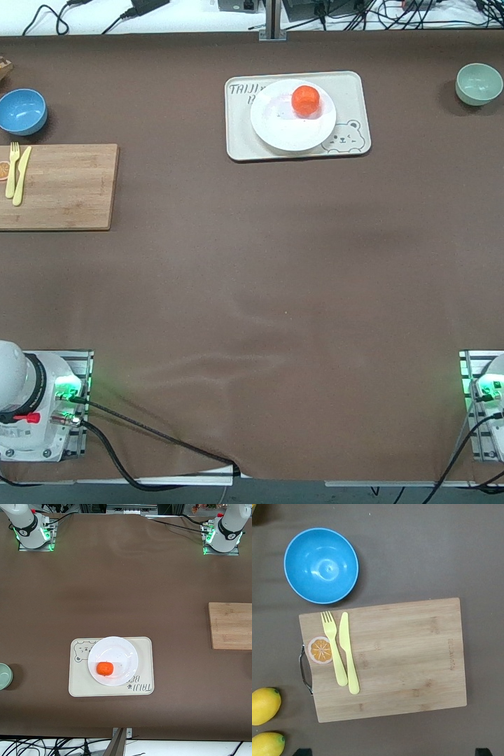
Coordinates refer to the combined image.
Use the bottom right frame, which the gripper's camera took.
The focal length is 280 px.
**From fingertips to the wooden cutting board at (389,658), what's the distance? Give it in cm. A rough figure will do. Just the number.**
42

